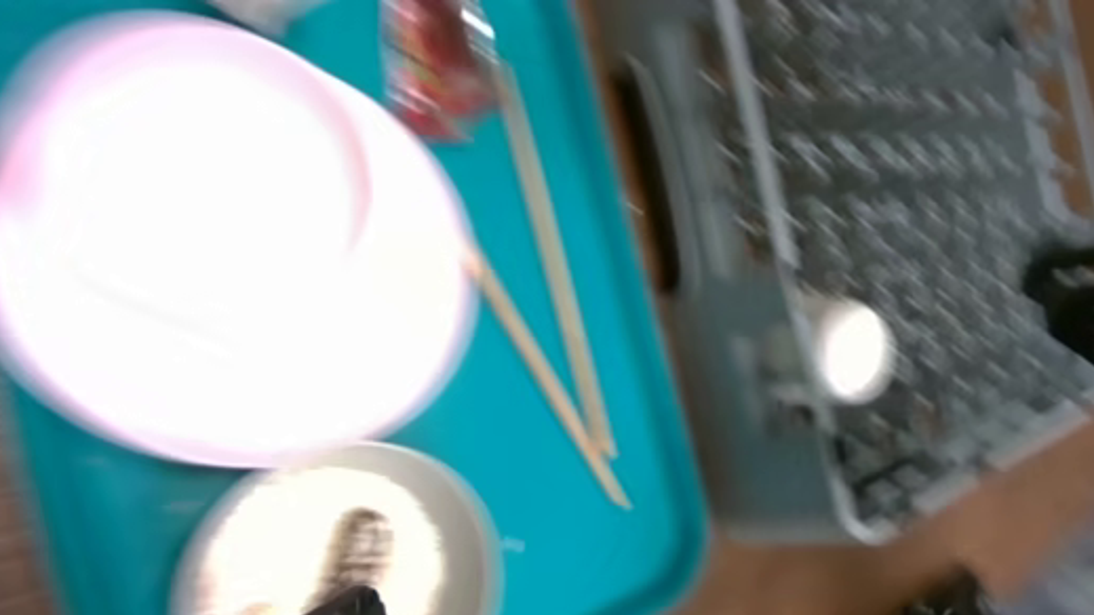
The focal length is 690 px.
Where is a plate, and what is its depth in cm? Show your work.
Position in the image: (201, 232)
Edges: (109, 439), (320, 69)
Apparent size = √((320 - 109)² + (439 - 69)²) = 426 px
Real size ≈ 17.1 cm
Depth = focal length × real size / apparent size = 690 × 17.1 / 426 = 27.7 cm
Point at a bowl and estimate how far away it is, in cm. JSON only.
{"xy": [329, 569], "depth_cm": 30.1}
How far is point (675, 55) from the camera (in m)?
0.411
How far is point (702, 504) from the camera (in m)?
0.431
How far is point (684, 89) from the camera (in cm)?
41.3
